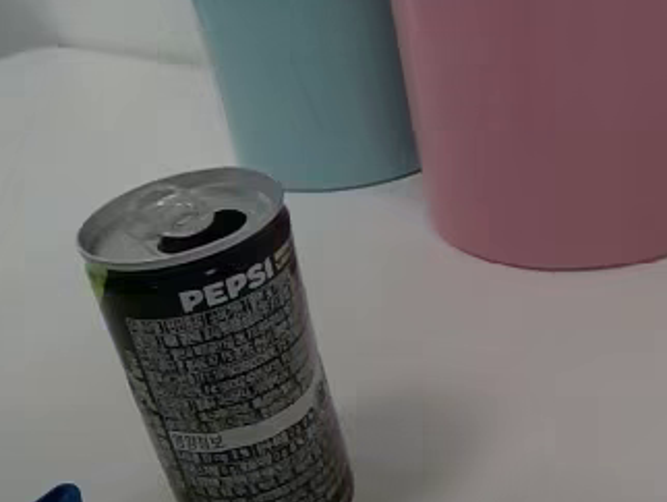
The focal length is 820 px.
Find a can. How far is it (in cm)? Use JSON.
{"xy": [224, 378], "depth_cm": 19.9}
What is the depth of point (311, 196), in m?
0.46
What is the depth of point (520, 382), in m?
0.29
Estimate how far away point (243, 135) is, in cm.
47.3
